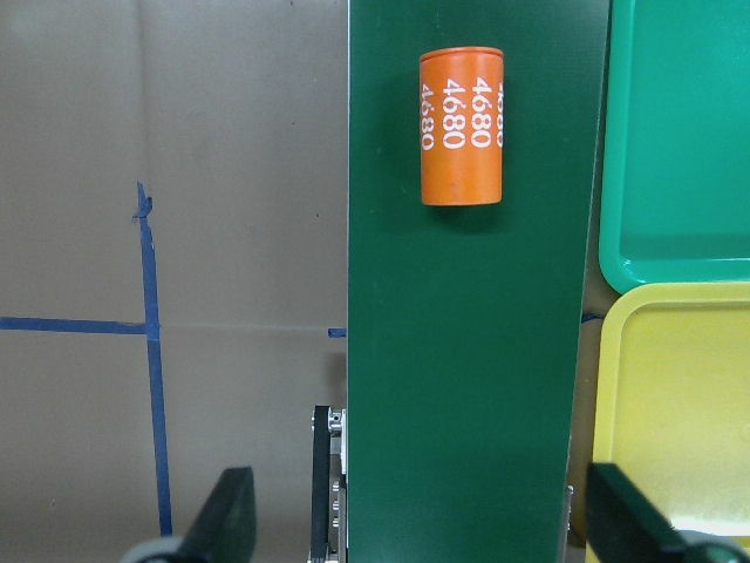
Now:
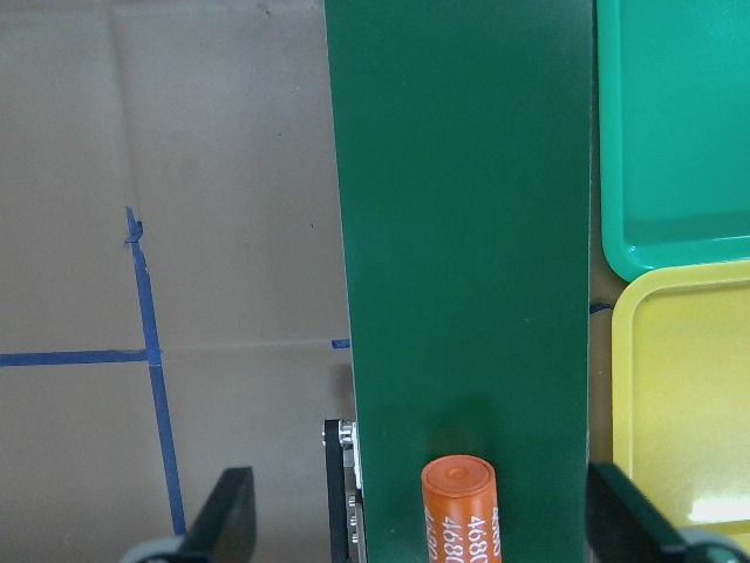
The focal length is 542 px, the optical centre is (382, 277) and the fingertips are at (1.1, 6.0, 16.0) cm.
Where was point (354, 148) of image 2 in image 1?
[367, 143]
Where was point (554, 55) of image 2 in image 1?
[566, 69]
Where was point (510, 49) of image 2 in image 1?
[523, 59]
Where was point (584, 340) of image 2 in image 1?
[573, 347]
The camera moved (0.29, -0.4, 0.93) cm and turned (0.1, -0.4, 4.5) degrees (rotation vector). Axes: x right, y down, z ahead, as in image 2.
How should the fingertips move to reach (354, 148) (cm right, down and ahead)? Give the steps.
Same point in image 1: (367, 143)
Lens distortion: small
Corrected for the turn = (367, 143) rotated by (-0.1, 0.4, -4.5) degrees = (360, 145)
Shift in x = 360 − 354 = 6 px, too small to triangulate
Estimated depth ≈ 31.3 cm
Right of the camera = (x − centre x) × depth ÷ focal length = (354 − 382) × 31.3 ÷ 542 = -1.6 cm
Down from the camera = (y − centre y) × depth ÷ focal length = (148 − 277) × 31.3 ÷ 542 = -7.4 cm
From the fingertips = (right, down, depth) − fingertips = (-1.6, -7.4, 31.3) − (1.1, 6.0, 16.0) = (-2.7, -13.4, 15.3) cm
Is that point where the fingertips would close? no
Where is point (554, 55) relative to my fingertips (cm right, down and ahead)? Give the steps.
Same point in image 1: (566, 69)
Lens distortion: small
Corrected for the turn = (566, 69) rotated by (-0.1, 0.4, -4.5) degrees = (553, 56)
Shift in x = 553 − 554 = -1 px, too small to triangulate
Estimated depth ≈ 30.2 cm
Right of the camera = (x − centre x) × depth ÷ focal length = (554 − 382) × 30.2 ÷ 542 = 9.6 cm
Down from the camera = (y − centre y) × depth ÷ focal length = (55 − 277) × 30.2 ÷ 542 = -12.4 cm
From the fingertips = (right, down, depth) − fingertips = (9.6, -12.4, 30.2) − (1.1, 6.0, 16.0) = (8.5, -18.4, 14.2) cm
Is that point where the fingertips would close? no
